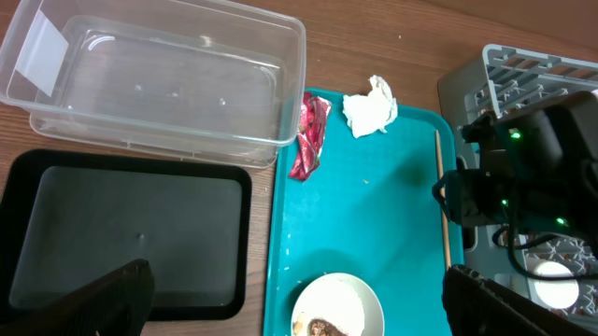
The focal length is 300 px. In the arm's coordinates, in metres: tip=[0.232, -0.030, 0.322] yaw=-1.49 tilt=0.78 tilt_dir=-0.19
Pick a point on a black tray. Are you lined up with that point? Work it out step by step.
Black tray: pixel (132, 224)
Spot straight below the gripper: (234, 263)
Gap right in the image: about -0.131 m
Gap up in the image: about 0.046 m
Image right, in the arm's axes = (cos(yaw), sin(yaw)) = (cos(-1.49), sin(-1.49)) = (0.081, -0.997)
Image up, in the arm's axes = (-sin(yaw), cos(yaw)) = (0.997, 0.081)
Move = gap right * image right + gap up * image up = -0.131 * (0.081, -0.997) + 0.046 * (0.997, 0.081) = (0.035, 0.134) m
Target = tip + move = (0.232, -0.030) + (0.035, 0.134) = (0.267, 0.104) m
Distance to move = sqrt(0.035^2 + 0.134^2) = 0.138 m
Lined up (within 0.02 m)? 0.138 >= 0.02, so no
